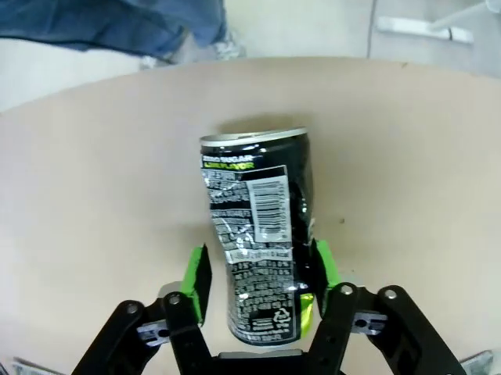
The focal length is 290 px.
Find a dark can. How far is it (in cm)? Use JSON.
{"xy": [258, 180], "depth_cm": 12.4}
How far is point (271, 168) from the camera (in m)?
0.123
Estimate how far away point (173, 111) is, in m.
0.150
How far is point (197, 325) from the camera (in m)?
0.095
